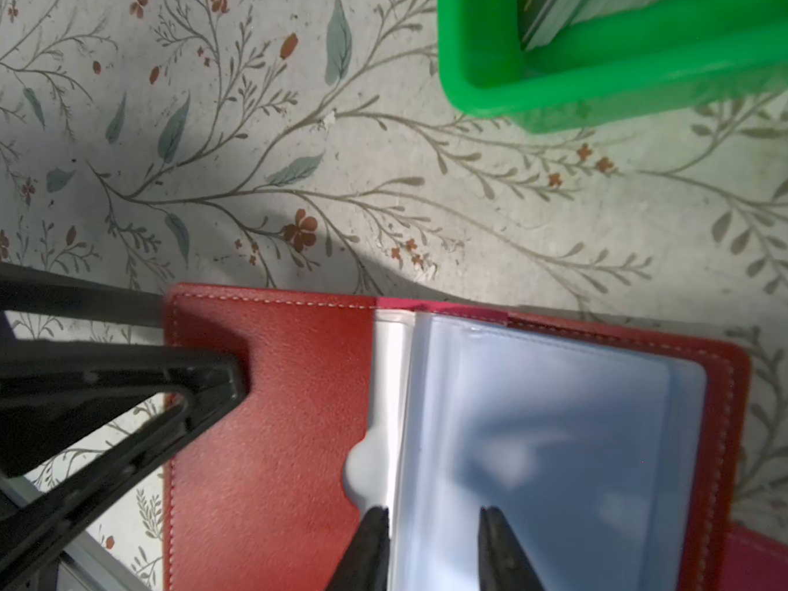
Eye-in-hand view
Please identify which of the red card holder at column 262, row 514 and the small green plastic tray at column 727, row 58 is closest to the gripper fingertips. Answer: The red card holder
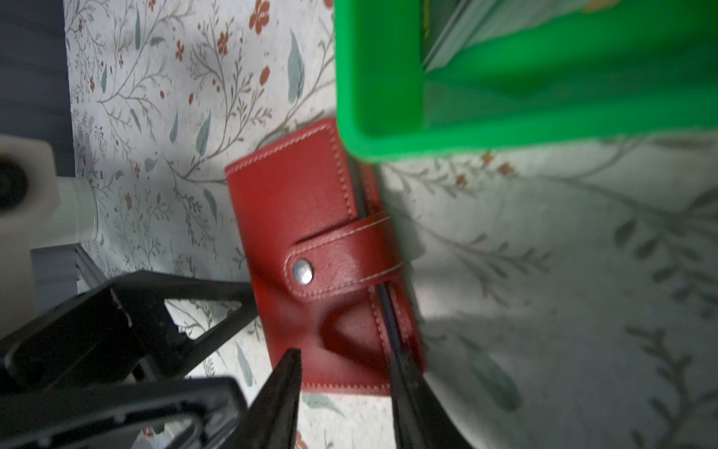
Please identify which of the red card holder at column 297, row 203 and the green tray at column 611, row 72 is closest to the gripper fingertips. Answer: The red card holder
